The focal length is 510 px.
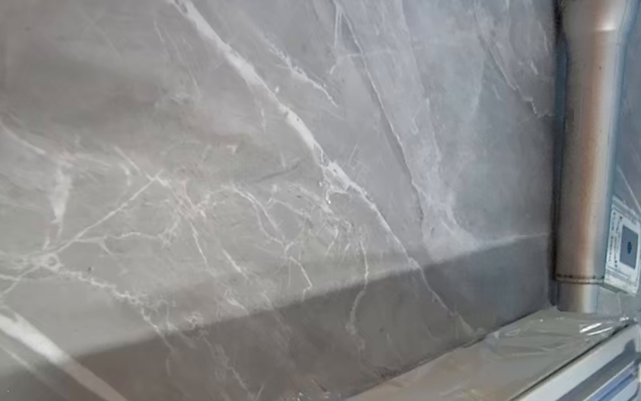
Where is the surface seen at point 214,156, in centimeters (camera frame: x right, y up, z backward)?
(-4.1, 1.5, -19.4)

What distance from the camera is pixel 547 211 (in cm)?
40.1

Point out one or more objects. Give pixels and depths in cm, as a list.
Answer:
- grey rod [588,157]: 39.1 cm

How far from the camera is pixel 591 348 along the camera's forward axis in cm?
29.3

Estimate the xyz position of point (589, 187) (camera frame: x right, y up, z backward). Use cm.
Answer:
(18.6, 0.4, -39.1)

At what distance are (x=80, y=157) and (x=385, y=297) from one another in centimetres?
16.1

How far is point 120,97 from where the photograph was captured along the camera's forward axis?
0.169 metres

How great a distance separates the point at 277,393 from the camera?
0.206 metres

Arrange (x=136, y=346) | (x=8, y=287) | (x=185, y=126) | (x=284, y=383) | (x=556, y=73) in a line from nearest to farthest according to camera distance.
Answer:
(x=8, y=287) < (x=136, y=346) < (x=185, y=126) < (x=284, y=383) < (x=556, y=73)

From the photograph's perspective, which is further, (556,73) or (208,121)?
(556,73)

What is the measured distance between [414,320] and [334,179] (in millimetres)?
91

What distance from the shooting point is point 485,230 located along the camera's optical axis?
335mm

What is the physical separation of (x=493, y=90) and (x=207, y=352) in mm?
250

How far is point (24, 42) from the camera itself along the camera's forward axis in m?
0.150

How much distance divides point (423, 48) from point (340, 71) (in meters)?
0.070

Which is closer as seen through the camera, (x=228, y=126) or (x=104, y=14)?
(x=104, y=14)

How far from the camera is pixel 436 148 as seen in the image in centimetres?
30.1

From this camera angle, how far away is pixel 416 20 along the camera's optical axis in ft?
0.962
